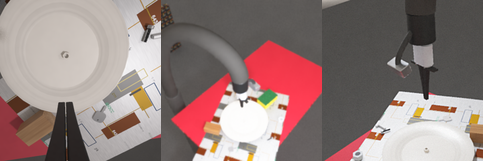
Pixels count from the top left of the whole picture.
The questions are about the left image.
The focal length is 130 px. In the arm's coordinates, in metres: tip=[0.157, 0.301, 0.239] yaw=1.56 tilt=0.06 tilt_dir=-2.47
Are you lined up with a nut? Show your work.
Nut: pixel (66, 57)
Where the gripper would land: (67, 63)
Offset right in the image ≈ -0.001 m
Offset up in the image ≈ 0.012 m
Image right, in the arm's axes = (cos(yaw), sin(yaw)) = (cos(1.56), sin(1.56)) = (0.011, 1.000)
Image up, in the arm's axes = (-sin(yaw), cos(yaw)) = (-1.000, 0.011)
Move = offset right * image right + offset up * image up = -0.001 * (0.011, 1.000) + 0.012 * (-1.000, 0.011) = (-0.012, -0.001) m
Goal = tip + move = (0.157, 0.301) + (-0.012, -0.001) = (0.145, 0.300) m
Length of the move = sqrt((-0.012)^2 + (-0.001)^2) = 0.012 m
Lined up (within 0.02 m)? 0.012 < 0.02, so yes
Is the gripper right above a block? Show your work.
Block: pixel (36, 127)
Where the gripper would land: (67, 63)
Offset right in the image ≈ -0.068 m
Offset up in the image ≈ -0.130 m
Image right, in the arm's axes = (cos(yaw), sin(yaw)) = (cos(1.56), sin(1.56)) = (0.011, 1.000)
Image up, in the arm's axes = (-sin(yaw), cos(yaw)) = (-1.000, 0.011)
Move = offset right * image right + offset up * image up = -0.068 * (0.011, 1.000) + (-0.130) * (-1.000, 0.011) = (0.129, -0.069) m
Goal = tip + move = (0.157, 0.301) + (0.129, -0.069) = (0.286, 0.232) m
Length of the move = sqrt(0.129^2 + (-0.069)^2) = 0.146 m
Lined up (within 0.02 m)? 0.146 >= 0.02, so no
